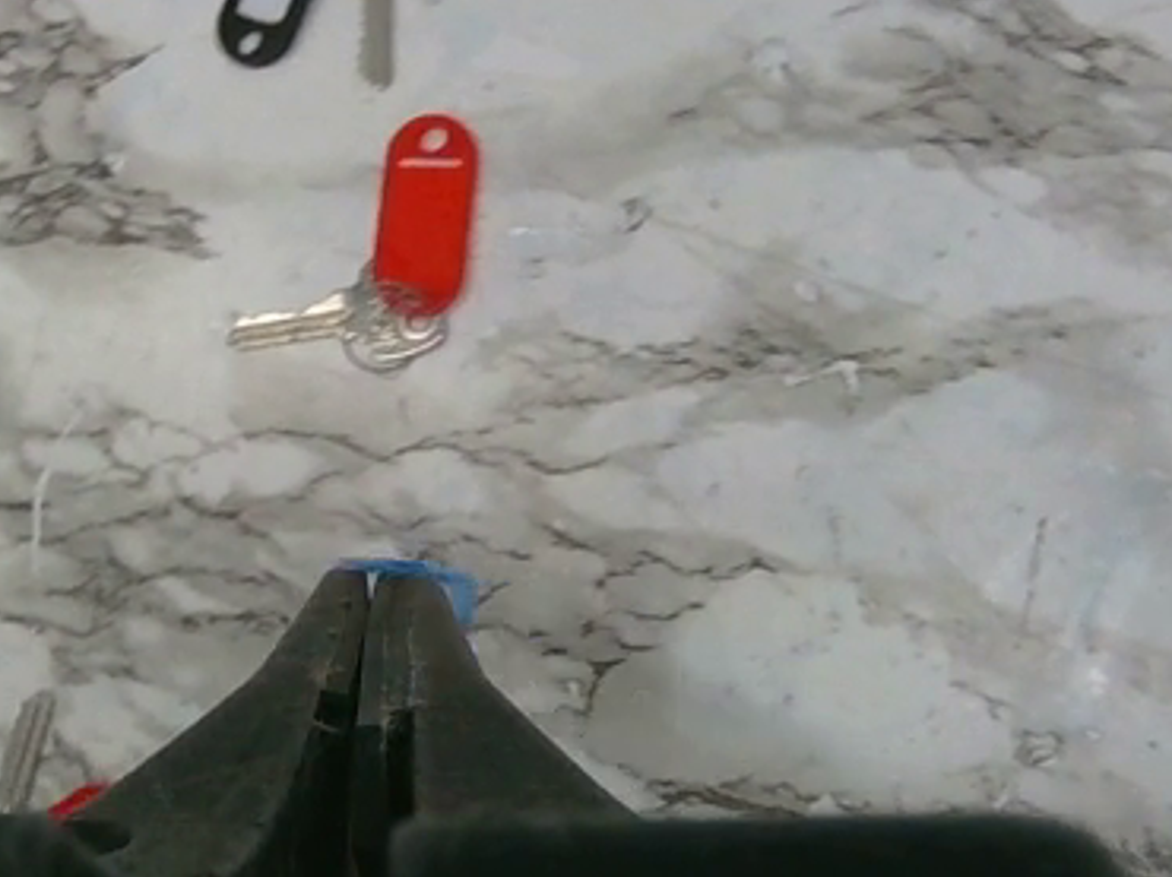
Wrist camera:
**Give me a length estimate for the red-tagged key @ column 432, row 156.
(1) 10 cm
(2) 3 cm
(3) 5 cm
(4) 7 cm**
(3) 5 cm

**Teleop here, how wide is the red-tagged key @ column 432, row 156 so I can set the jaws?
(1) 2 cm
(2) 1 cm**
(1) 2 cm

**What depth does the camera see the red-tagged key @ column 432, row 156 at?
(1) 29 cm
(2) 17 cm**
(1) 29 cm

